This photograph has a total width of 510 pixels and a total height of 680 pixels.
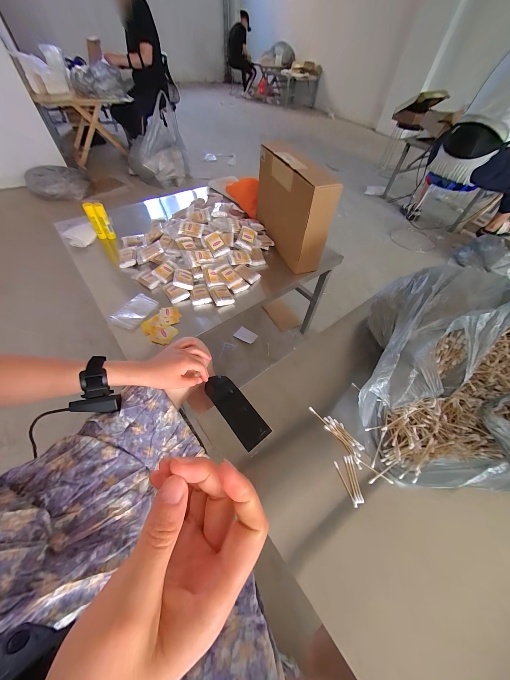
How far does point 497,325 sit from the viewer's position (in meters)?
0.370

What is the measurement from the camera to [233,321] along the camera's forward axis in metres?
1.170

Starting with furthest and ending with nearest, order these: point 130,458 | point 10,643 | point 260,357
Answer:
point 260,357, point 130,458, point 10,643

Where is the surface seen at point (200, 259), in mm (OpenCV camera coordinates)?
(-163, -242, 669)

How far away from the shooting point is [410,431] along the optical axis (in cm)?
42.9

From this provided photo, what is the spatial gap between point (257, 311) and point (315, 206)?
673 millimetres

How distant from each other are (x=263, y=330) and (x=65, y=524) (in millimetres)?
979

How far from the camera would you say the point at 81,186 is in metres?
1.905

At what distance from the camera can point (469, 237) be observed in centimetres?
197.4

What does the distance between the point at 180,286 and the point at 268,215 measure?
0.475 m

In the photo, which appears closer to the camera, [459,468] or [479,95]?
[459,468]

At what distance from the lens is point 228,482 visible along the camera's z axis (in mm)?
132

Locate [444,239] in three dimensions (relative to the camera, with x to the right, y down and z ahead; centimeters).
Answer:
(167.0, -88.9, 195.7)

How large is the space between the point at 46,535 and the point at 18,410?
3.259ft

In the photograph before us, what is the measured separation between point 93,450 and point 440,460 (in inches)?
23.68

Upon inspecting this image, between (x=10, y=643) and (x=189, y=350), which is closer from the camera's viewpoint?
(x=10, y=643)

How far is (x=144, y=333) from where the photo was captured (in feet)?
1.869

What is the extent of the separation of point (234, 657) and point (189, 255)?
0.775 meters

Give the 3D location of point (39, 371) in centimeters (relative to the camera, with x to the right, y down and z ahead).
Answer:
(-31.1, 4.5, 31.9)

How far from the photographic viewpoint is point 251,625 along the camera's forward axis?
0.954ft

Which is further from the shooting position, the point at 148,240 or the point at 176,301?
the point at 148,240

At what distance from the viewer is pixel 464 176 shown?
4.646ft

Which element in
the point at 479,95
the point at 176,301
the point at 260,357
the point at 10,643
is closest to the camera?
the point at 10,643
